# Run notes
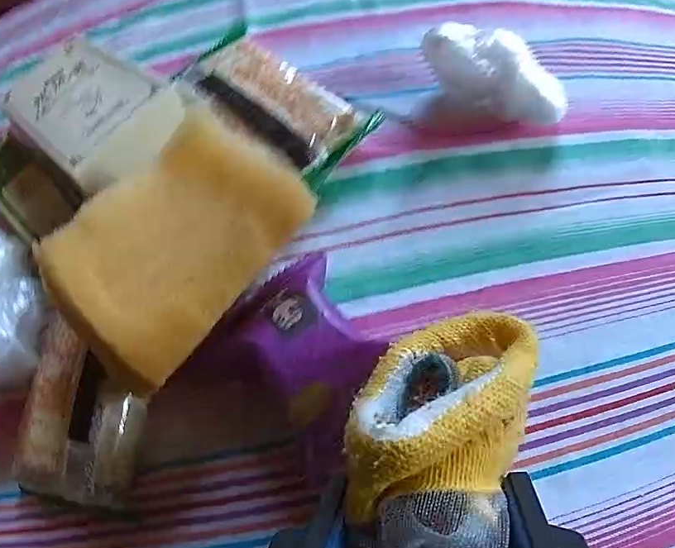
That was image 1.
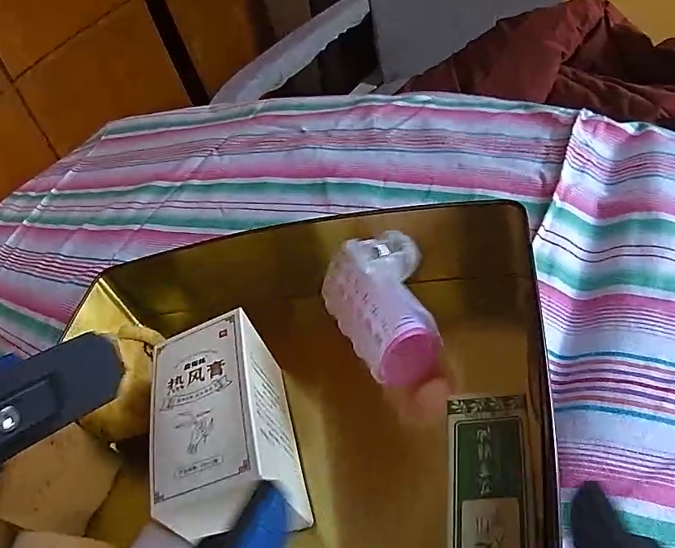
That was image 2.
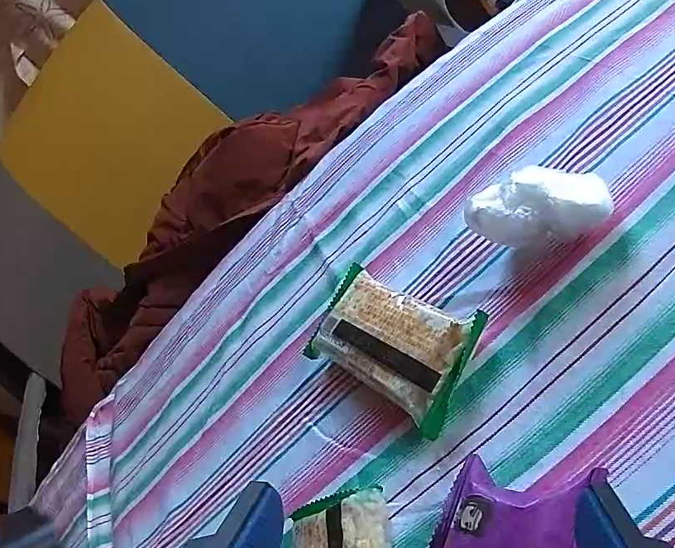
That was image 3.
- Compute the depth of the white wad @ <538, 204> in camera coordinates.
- Roughly 213 millimetres
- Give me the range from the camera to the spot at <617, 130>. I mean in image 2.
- Roughly 344 millimetres
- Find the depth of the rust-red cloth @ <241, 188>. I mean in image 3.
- Roughly 562 millimetres
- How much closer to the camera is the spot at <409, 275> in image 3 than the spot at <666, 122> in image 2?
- 71 millimetres
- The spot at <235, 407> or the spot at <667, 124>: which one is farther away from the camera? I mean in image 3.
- The spot at <235, 407>
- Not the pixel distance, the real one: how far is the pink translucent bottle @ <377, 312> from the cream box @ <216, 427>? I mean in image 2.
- Roughly 89 millimetres
